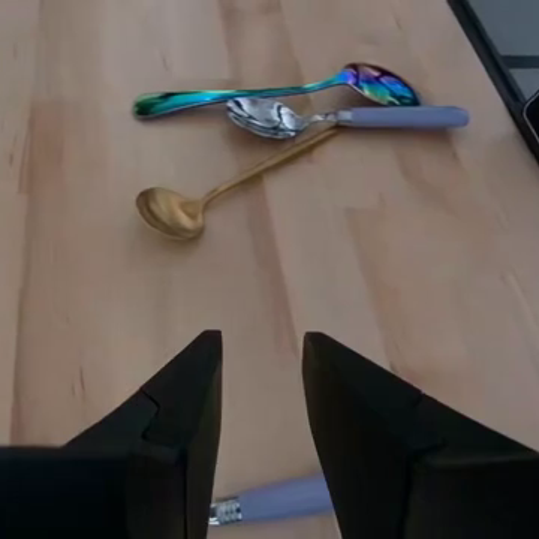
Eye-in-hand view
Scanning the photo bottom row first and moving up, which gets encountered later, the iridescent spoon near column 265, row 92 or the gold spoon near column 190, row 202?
The iridescent spoon.
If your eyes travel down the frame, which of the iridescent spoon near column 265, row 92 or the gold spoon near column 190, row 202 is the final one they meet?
The gold spoon.
